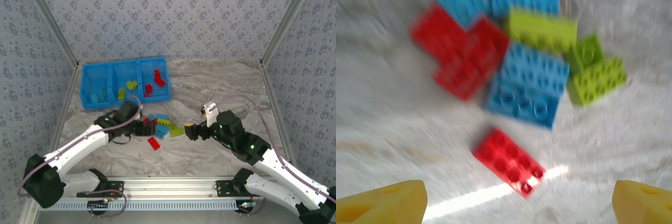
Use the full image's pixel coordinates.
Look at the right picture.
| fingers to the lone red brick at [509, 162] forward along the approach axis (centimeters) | 8 |
